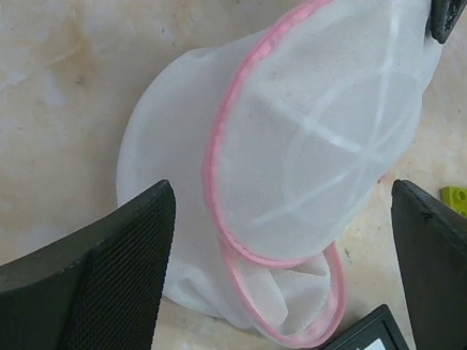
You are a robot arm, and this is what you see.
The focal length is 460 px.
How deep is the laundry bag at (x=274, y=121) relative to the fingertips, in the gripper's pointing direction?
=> Only counting the approach direction, the laundry bag at (x=274, y=121) is forward of the fingertip plane by 1.7 in.
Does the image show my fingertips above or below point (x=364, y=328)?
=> The fingertips appear above point (x=364, y=328) in the image.
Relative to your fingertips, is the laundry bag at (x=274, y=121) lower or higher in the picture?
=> The laundry bag at (x=274, y=121) is higher in the picture.
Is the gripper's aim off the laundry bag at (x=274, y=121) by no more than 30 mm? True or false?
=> true
